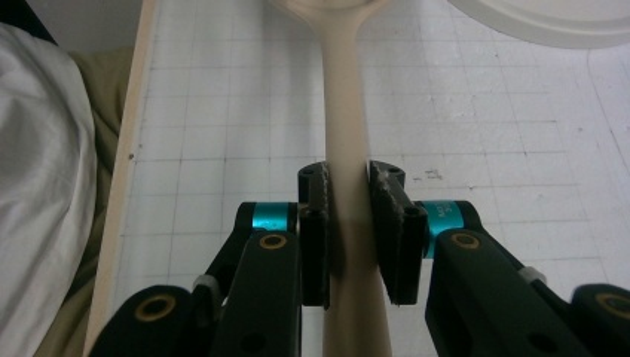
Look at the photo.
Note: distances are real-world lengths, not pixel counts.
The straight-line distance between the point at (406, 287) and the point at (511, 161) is 14.1 cm.
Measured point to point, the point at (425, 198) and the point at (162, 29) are 18.9 cm apart.
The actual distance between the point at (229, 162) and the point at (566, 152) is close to 19.1 cm.
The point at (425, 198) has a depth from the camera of 17.1 cm.
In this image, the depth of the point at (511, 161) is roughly 18.0 cm.
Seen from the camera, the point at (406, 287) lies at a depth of 7.7 cm.
